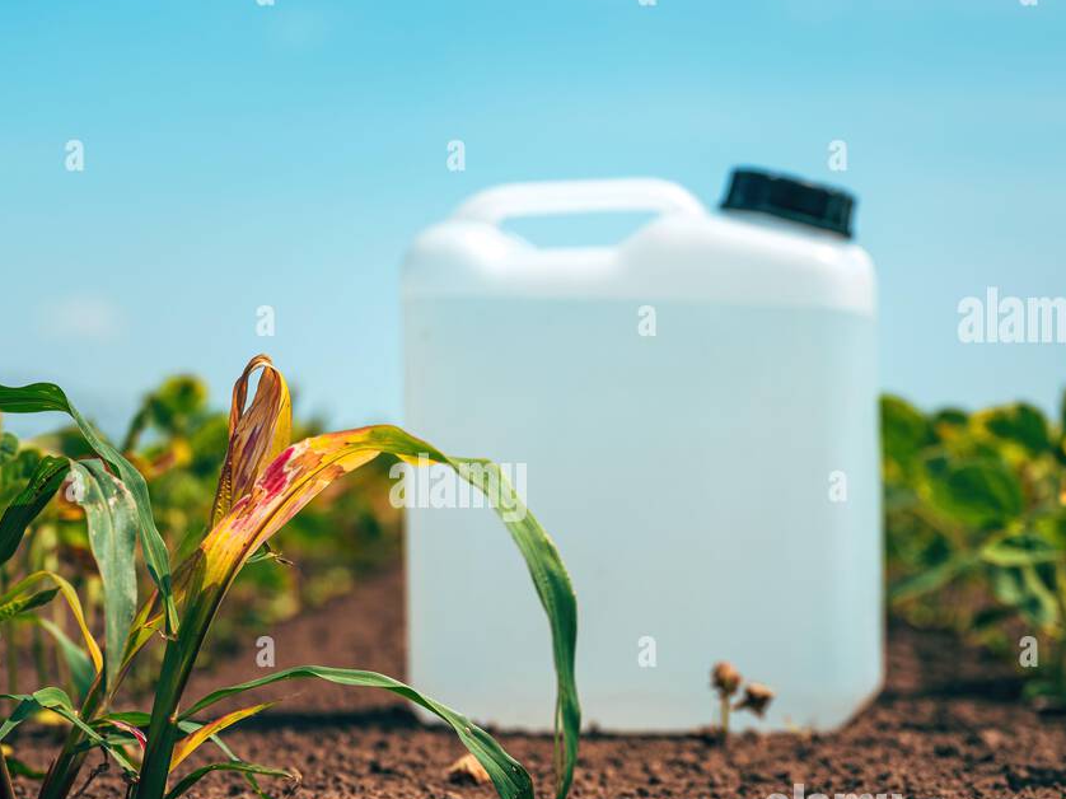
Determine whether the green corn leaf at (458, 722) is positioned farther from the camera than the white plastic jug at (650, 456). no
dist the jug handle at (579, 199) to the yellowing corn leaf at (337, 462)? about 0.384 m
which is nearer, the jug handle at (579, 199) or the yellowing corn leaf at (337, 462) the yellowing corn leaf
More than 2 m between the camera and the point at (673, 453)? no
